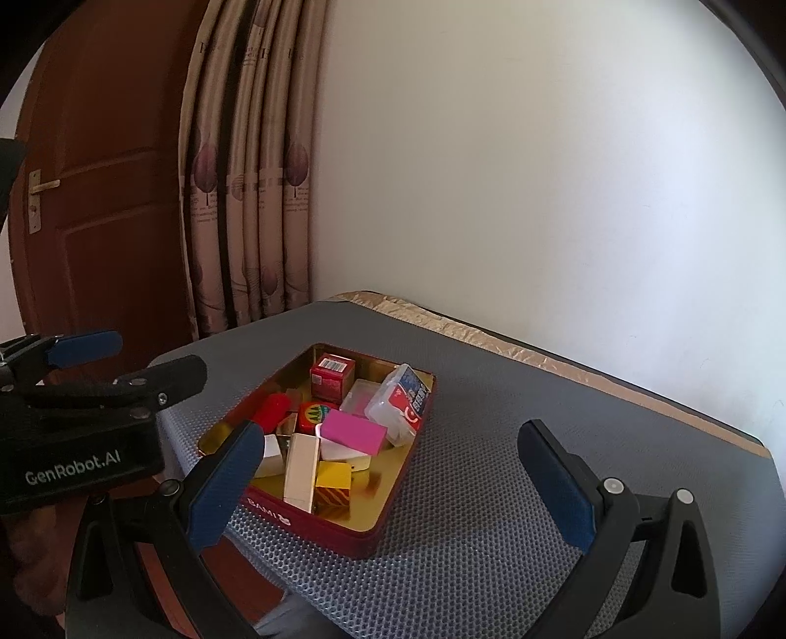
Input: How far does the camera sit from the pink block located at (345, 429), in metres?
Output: 0.276
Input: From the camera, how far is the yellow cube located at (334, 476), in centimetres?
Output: 23.5
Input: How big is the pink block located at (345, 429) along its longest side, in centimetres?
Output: 6.0
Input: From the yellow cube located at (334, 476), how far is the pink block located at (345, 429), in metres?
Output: 0.052
